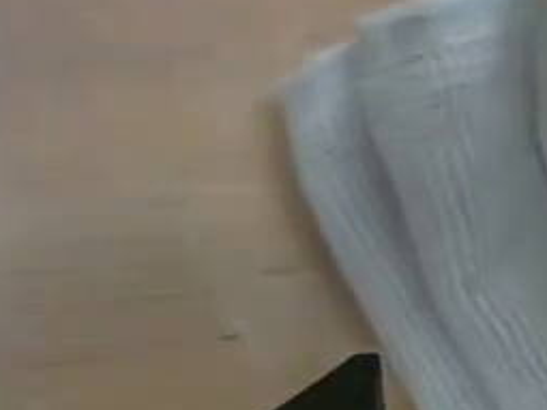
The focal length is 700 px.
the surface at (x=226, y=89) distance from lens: 119 mm
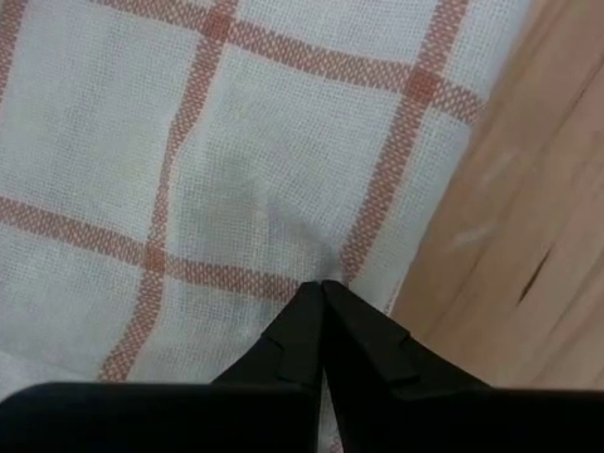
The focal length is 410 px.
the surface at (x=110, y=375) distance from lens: 106 mm
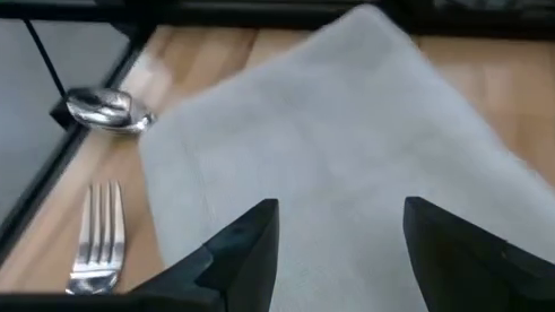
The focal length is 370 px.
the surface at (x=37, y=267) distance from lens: 221 mm
